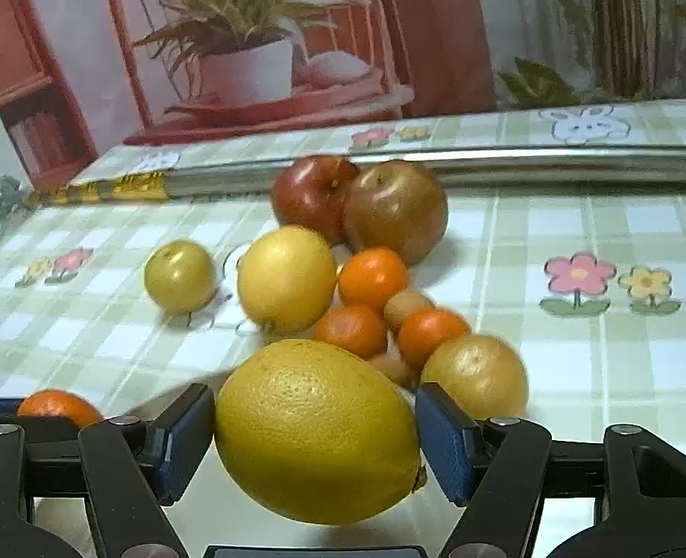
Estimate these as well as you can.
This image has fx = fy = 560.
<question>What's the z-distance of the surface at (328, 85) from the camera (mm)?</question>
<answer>735 mm.</answer>
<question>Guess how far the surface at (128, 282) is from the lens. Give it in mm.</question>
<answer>405 mm.</answer>
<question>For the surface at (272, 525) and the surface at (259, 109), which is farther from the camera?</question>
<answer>The surface at (259, 109).</answer>
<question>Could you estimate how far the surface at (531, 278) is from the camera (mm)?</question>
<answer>305 mm.</answer>
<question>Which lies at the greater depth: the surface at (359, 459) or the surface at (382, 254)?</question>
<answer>The surface at (382, 254).</answer>
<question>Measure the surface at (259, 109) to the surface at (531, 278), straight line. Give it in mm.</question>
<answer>576 mm.</answer>
